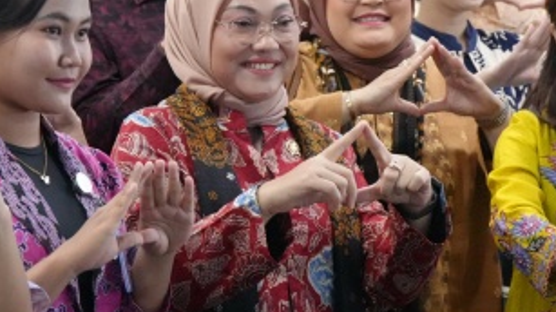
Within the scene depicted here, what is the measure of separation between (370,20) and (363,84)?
5.5 inches

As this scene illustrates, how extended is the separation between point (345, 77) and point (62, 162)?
0.90 metres

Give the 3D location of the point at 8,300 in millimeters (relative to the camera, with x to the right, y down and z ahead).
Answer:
(-358, 191, 1959)

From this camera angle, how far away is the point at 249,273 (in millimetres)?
2401

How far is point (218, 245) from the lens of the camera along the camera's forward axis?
2388 mm

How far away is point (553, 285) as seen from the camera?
2830 mm

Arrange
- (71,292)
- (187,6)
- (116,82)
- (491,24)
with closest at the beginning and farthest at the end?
1. (71,292)
2. (187,6)
3. (116,82)
4. (491,24)

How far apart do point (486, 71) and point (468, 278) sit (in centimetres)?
46

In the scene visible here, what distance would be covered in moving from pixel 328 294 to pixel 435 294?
0.54m

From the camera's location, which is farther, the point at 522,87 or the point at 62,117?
the point at 522,87

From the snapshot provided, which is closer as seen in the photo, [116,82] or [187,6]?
[187,6]

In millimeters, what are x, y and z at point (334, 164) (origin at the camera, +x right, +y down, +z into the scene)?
(89, 13, 2359)

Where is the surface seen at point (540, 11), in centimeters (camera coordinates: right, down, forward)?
(73, -40, 413)

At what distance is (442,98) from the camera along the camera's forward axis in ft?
9.89

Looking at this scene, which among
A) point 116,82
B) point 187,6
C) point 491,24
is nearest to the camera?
point 187,6

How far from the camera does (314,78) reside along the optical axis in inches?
123

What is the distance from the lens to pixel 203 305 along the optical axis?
8.03 ft

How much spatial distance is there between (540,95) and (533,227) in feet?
1.19

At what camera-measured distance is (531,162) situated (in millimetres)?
2856

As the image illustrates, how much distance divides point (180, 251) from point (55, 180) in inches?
9.4

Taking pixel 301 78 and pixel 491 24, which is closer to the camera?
pixel 301 78

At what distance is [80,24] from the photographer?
2345mm

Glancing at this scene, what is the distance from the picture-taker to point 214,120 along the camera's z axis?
260cm
